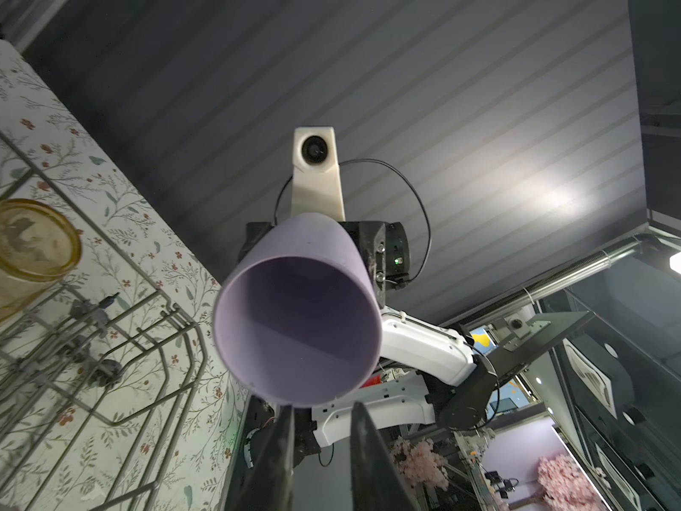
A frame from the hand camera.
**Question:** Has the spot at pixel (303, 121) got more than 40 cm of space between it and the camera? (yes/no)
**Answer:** yes

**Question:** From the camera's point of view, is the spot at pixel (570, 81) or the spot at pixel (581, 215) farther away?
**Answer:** the spot at pixel (581, 215)

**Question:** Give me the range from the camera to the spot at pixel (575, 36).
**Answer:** 54.4 cm

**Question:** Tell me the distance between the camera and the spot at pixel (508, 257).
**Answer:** 73.7 cm

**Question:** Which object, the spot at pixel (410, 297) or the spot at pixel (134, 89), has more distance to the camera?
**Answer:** the spot at pixel (410, 297)

